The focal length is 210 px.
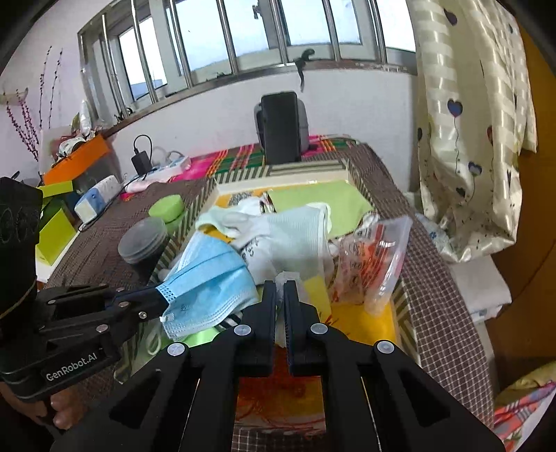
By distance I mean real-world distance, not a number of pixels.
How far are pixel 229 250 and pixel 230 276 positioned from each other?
0.076 ft

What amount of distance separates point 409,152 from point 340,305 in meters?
0.620

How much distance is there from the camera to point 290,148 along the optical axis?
404 mm

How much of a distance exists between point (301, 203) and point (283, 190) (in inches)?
1.30

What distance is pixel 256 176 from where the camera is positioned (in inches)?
13.28

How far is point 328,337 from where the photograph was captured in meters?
0.074

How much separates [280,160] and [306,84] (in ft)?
0.871

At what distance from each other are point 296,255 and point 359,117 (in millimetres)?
524

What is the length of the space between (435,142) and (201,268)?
0.553 m

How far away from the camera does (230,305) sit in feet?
0.444

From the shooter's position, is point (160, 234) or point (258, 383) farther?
point (160, 234)

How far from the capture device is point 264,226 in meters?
0.202

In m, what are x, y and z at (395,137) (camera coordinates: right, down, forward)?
(0.363, -0.292, 0.529)

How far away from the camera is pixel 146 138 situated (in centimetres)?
57.5

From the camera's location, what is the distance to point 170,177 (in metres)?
0.520

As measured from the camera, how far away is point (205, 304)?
13.0cm

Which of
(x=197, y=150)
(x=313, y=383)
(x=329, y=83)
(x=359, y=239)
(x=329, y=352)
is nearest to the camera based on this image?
(x=329, y=352)

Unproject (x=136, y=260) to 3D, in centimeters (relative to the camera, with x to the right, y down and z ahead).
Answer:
(-15.5, 3.0, 19.9)

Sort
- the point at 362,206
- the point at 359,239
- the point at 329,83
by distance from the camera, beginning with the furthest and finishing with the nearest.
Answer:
the point at 329,83
the point at 362,206
the point at 359,239

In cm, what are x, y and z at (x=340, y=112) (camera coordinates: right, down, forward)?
(17.8, -33.6, 50.9)

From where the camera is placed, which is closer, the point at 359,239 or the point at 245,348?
the point at 245,348

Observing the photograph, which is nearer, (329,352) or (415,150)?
(329,352)

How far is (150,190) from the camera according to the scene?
17.38 inches
